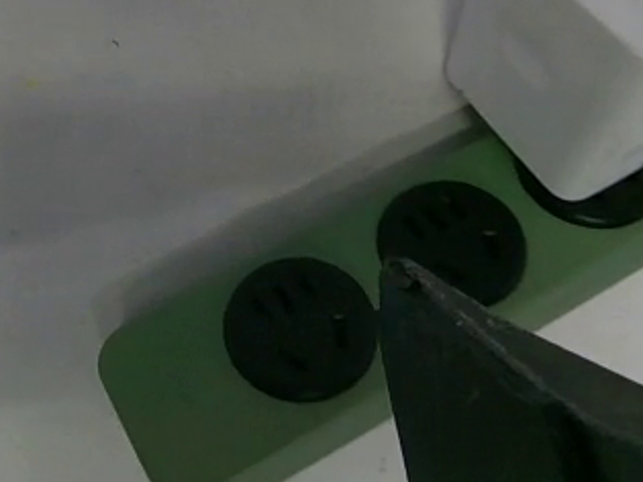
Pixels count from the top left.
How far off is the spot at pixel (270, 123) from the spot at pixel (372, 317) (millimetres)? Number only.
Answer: 58
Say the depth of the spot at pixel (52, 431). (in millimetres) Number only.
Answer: 214
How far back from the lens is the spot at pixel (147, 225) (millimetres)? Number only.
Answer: 207
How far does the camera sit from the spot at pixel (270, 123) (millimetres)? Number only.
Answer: 214
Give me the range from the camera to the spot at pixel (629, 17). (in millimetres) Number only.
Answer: 173
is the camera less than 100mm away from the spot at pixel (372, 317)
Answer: no
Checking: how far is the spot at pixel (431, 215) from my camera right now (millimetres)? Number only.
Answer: 215
